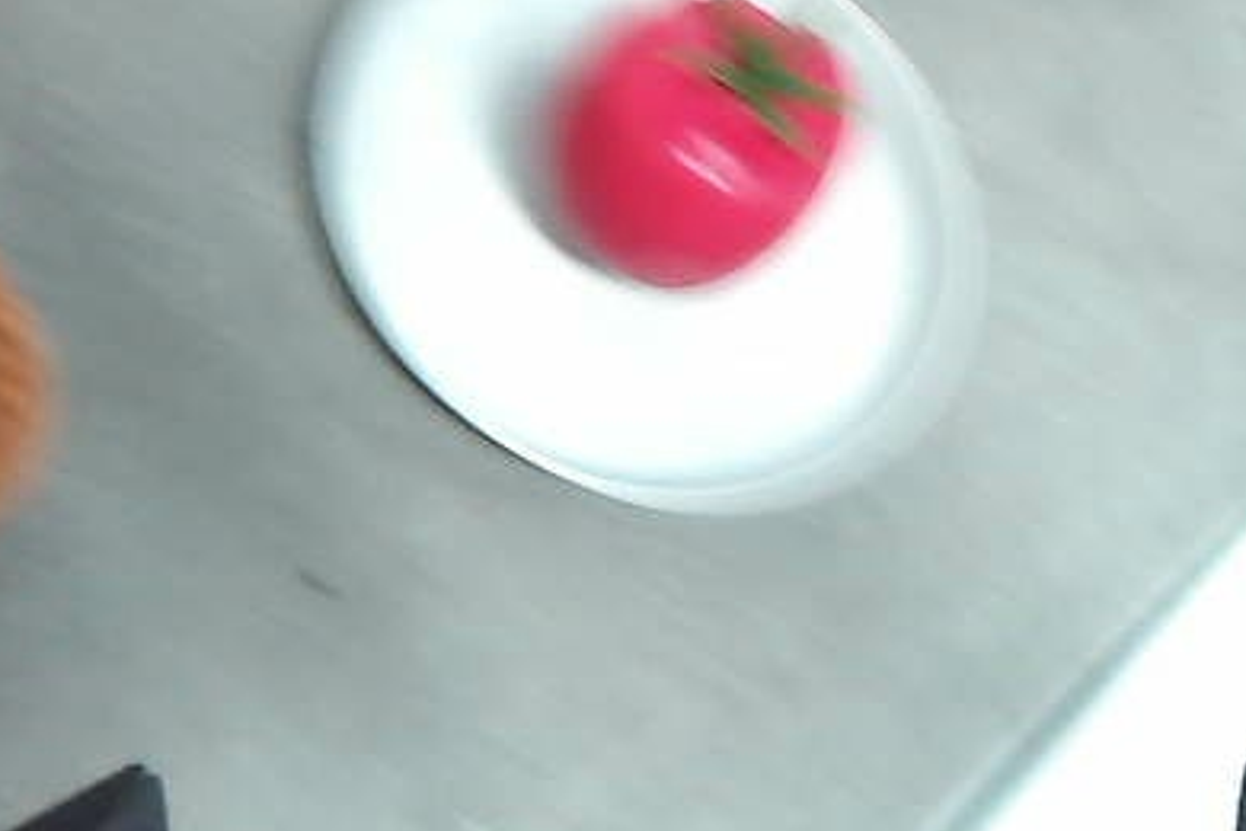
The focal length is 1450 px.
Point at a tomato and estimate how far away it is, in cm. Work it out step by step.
Location: (691, 158)
Edges: (585, 246), (802, 29)
Span in the image = √((802 - 585)² + (246 - 29)²) = 307 px
Actual span ≈ 8.1 cm
Depth = focal length · actual span / span in the image = 1450 · 8.1 / 307 = 38.3 cm
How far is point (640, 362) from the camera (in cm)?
40.3
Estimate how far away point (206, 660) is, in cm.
33.9
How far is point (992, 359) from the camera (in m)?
0.45
